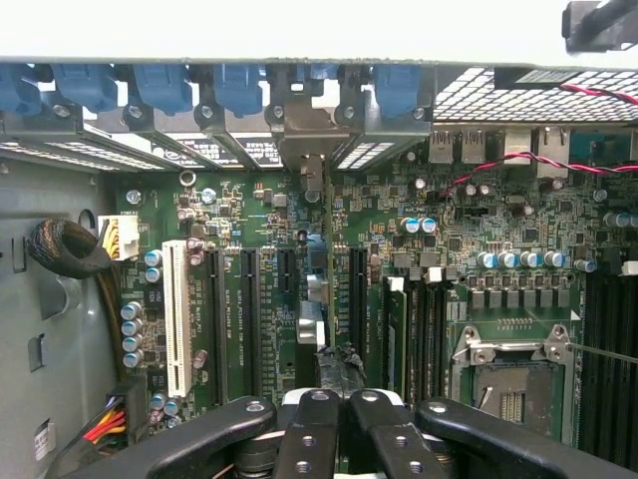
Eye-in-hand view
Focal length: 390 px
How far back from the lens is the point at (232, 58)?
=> 7.3 centimeters
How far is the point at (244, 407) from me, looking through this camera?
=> 10.0 centimeters
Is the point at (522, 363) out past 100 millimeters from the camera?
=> Yes
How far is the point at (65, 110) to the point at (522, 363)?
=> 25.5 centimeters
